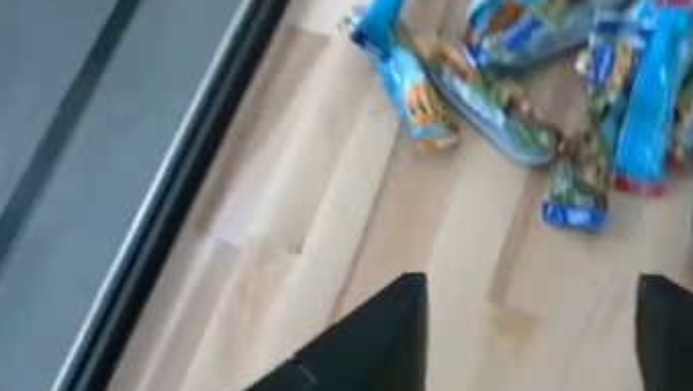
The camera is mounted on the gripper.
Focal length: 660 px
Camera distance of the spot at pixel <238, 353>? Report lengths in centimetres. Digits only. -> 45.5
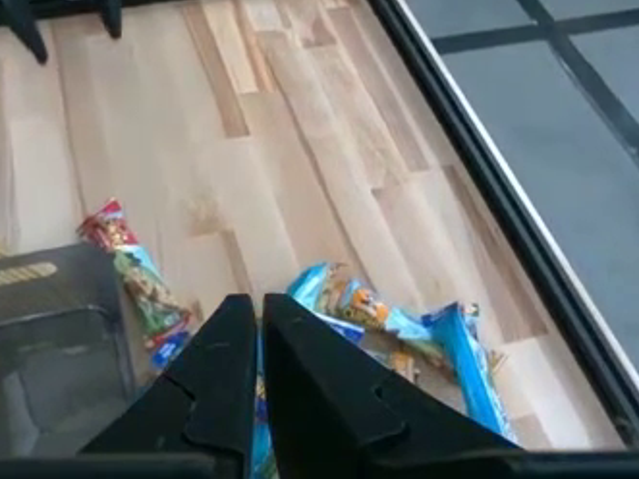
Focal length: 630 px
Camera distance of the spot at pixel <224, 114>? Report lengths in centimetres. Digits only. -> 59.8
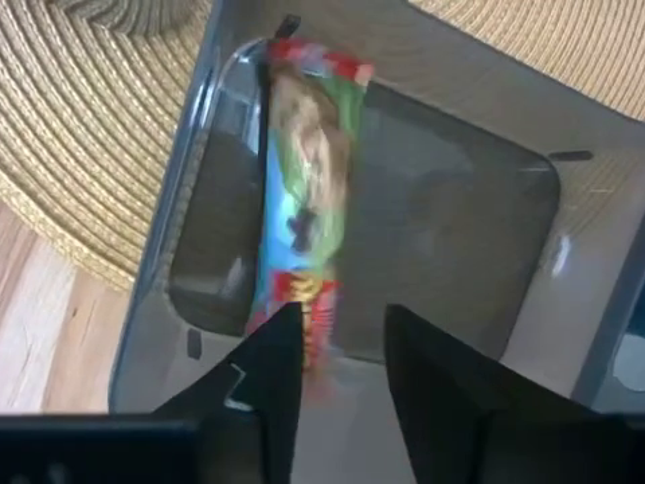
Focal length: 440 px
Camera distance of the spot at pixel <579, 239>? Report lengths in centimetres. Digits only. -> 21.6
